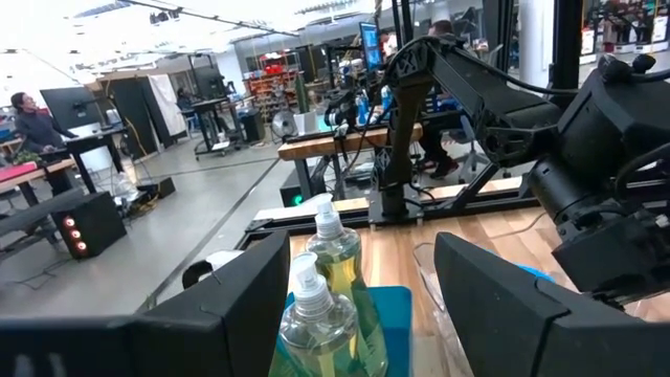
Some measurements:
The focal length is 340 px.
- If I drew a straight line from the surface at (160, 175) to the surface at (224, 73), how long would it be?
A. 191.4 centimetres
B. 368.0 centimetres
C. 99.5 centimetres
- A
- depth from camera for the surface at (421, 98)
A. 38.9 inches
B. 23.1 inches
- B
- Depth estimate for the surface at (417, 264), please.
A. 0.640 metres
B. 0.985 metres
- A
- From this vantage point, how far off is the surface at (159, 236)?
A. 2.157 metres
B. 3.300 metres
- B
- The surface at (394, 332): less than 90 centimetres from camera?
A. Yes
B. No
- A
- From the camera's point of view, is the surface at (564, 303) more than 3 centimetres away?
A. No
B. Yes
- B
